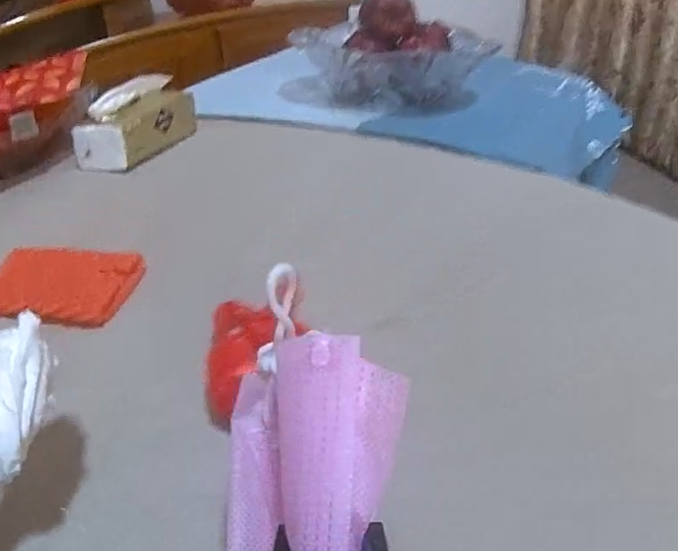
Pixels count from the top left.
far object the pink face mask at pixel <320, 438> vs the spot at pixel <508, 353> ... spot at pixel <508, 353>
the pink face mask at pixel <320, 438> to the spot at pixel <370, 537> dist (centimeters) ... 2.4
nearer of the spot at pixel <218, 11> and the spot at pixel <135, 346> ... spot at pixel <135, 346>
